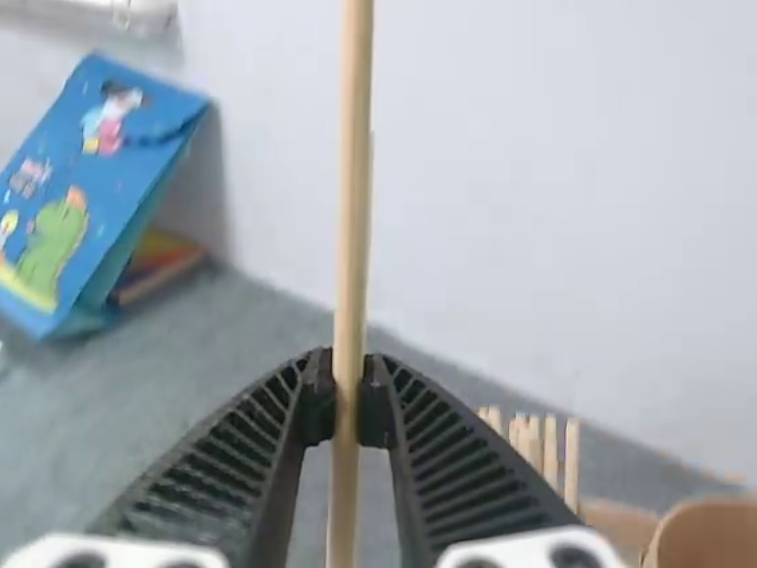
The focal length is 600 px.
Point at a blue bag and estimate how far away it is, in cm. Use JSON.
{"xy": [67, 212], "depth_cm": 54.5}
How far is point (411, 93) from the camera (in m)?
0.486
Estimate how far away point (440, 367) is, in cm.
52.3
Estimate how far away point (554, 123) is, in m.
0.440
